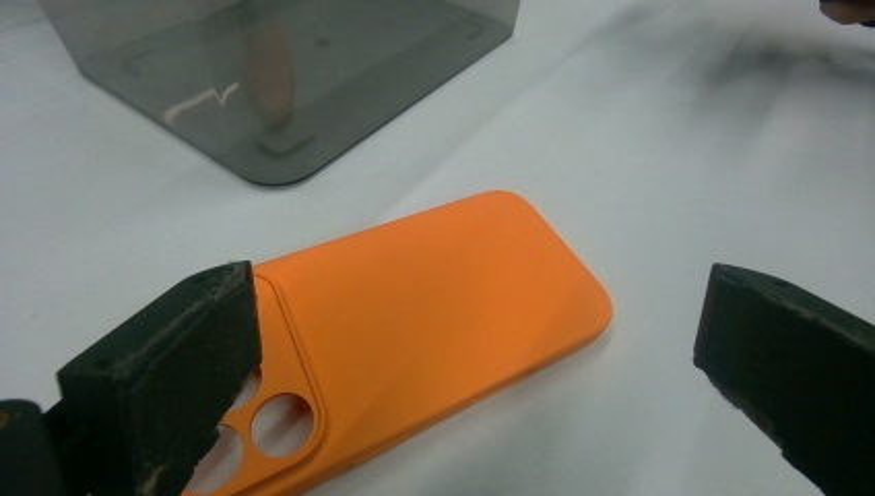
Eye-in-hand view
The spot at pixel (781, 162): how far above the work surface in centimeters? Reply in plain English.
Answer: Its height is 0.0 cm.
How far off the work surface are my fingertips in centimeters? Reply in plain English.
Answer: The drop is 5.3 cm.
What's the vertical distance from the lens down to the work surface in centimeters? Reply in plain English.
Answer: The camera is at 14.6 cm.
